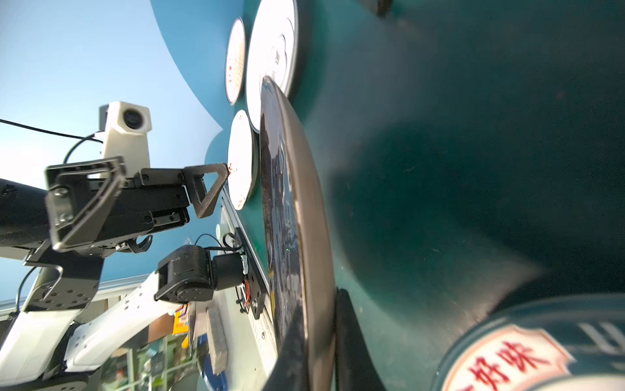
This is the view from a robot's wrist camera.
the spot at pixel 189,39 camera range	53.3 centimeters
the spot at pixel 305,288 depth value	7.1 centimeters
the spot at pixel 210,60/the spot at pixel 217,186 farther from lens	the spot at pixel 210,60
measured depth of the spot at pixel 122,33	47.4 centimeters
